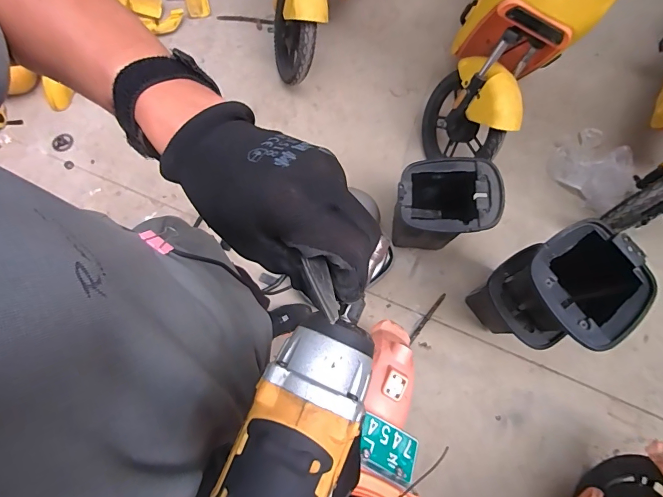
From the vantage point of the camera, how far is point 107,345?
220mm

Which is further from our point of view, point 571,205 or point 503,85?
point 571,205

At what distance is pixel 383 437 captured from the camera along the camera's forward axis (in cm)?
80.1

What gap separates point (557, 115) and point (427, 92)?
1.926 ft

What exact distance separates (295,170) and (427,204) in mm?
1350

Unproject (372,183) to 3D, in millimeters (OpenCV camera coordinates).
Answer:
(168, -265, 1525)

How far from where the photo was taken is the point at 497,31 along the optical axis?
4.281 ft

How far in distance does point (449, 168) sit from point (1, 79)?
1.155 m

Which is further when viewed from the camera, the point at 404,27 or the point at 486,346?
the point at 404,27

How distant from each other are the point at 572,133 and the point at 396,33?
93.3 centimetres

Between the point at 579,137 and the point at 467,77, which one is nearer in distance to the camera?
the point at 467,77

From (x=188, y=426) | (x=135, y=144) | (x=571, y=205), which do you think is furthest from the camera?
(x=571, y=205)

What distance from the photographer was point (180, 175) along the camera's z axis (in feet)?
0.684

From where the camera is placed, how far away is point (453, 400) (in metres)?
1.333

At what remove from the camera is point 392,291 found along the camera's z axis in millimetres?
1453

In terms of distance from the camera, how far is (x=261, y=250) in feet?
0.675

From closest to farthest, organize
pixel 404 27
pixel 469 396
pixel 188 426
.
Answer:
pixel 188 426 → pixel 469 396 → pixel 404 27

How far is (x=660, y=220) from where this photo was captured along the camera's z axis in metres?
1.559

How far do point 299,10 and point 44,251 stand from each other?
138.0 centimetres

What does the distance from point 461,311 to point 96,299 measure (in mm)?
1402

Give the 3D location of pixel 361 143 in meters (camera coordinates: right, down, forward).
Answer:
(0.132, -0.459, 1.631)

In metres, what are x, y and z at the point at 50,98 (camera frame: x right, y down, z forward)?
(-1.242, -0.663, 1.650)

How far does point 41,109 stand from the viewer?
1.642m
